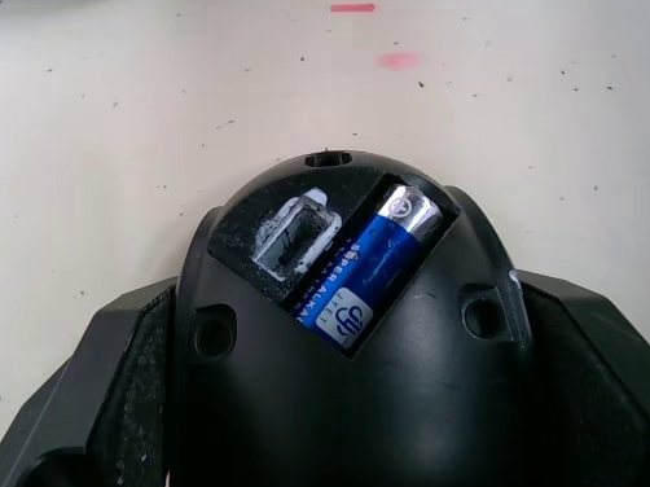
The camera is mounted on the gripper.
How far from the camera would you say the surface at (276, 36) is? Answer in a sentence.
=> The surface at (276, 36) sits about 12.3 cm away.
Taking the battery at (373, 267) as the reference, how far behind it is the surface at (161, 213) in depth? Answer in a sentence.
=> That's about 2.6 cm.
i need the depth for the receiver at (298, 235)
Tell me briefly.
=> 8.3 cm, roughly.
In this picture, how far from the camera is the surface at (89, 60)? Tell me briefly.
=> About 11.9 cm.
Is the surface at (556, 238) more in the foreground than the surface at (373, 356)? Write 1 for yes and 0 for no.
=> 0
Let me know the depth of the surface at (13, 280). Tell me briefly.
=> About 10.1 cm.
